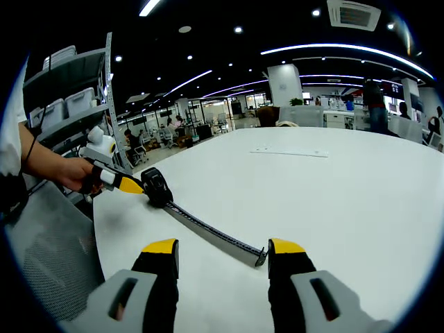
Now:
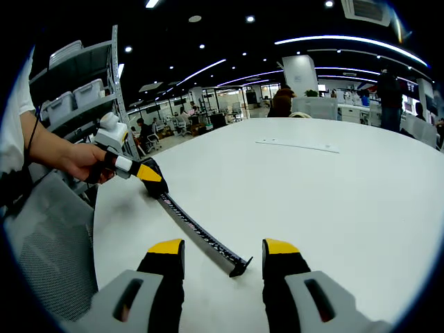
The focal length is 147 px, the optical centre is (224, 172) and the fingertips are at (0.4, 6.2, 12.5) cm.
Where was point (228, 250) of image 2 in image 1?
[247, 246]
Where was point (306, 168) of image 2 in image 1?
[300, 172]
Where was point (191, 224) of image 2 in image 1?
[206, 228]
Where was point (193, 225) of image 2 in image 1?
[208, 228]
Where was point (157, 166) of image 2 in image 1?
[162, 176]
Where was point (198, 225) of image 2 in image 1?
[213, 228]
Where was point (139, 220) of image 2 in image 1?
[147, 228]
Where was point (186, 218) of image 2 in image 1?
[199, 223]
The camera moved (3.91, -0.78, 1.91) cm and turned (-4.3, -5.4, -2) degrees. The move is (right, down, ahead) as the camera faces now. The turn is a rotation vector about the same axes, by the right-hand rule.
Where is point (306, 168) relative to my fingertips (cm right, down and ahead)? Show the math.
Same point in image 1: (300, 172)
Lens distortion: noticeable, but triangulation still works here
With the camera's turn undone = (300, 172) rotated by (4.3, 5.4, 2) degrees = (319, 164)
Disparity in x = 319 - 306 = 13 px
Pixels from centre = 319 - 224 = 95 px
Depth = (focal length · move right - pixels from centre · move ahead) / disparity = (147 · 3.91 - 95 · 1.91) / 13 = (574.77 - 181.45) / 13 = 393.32 / 13 = 30.3 cm
Right of the camera ≈ 19.0 cm
Down from the camera ≈ -0.9 cm
Offset = (right, down, depth) - fingertips = (19.0, -0.9, 30.3) - (0.4, 6.2, 12.5) = (18.6, -7.1, 17.8) cm
Would the fingertips close on that exact spot? no
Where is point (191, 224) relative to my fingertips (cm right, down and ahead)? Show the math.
Same point in image 1: (206, 228)
Lens distortion: small
With the camera's turn undone = (206, 228) rotated by (4.3, 5.4, 2) degrees = (219, 215)
Disparity in x = 219 - 191 = 28 px
Pixels from centre = 219 - 224 = -5 px
Depth = (focal length · move right - pixels from centre · move ahead) / disparity = (147 · 3.91 - (-5) · 1.91) / 28 = (574.77 - (-9.55)) / 28 = 584.32 / 28 = 20.9 cm
Right of the camera ≈ -4.9 cm
Down from the camera ≈ 7.9 cm
Offset = (right, down, depth) - fingertips = (-4.9, 7.9, 20.9) - (0.4, 6.2, 12.5) = (-5.3, 1.7, 8.4) cm
Would the fingertips close on that exact spot? no
